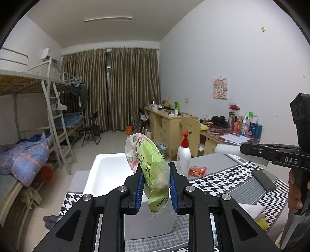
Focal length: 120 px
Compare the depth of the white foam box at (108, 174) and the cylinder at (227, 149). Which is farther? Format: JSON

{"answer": "white foam box"}

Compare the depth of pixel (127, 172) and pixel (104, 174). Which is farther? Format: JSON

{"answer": "pixel (127, 172)"}

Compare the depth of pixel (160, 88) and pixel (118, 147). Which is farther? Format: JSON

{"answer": "pixel (160, 88)"}

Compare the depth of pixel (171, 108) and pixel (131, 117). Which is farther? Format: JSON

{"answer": "pixel (131, 117)"}

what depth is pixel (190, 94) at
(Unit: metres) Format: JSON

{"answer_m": 2.20}

